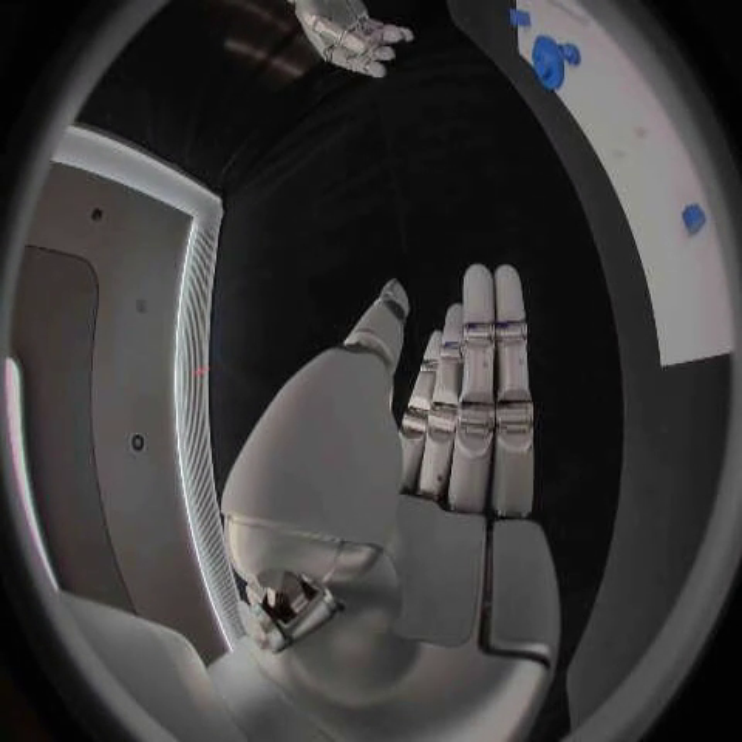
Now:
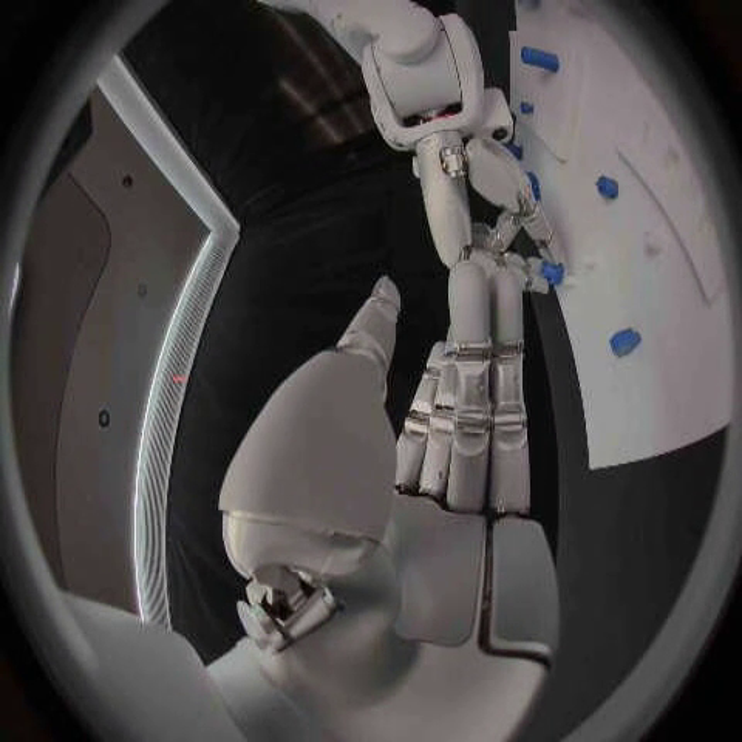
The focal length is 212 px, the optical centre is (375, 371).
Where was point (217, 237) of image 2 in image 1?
[200, 219]
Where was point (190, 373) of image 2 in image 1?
[209, 361]
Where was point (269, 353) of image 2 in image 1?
[279, 310]
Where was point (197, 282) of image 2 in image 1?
[193, 271]
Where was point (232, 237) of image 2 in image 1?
[216, 212]
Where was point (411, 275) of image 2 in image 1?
[415, 182]
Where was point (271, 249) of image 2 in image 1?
[258, 207]
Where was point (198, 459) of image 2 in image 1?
[234, 440]
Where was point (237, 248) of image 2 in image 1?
[224, 220]
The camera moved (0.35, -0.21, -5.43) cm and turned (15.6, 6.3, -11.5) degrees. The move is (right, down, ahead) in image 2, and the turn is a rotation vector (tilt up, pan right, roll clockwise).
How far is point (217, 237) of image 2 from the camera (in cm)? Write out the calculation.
In image 1: (200, 219)
Lens distortion: too large to triangulate
Estimated depth: about 117.2 cm
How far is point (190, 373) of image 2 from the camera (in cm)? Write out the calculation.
In image 1: (209, 361)
Lens distortion: too large to triangulate
Estimated depth: about 104.6 cm
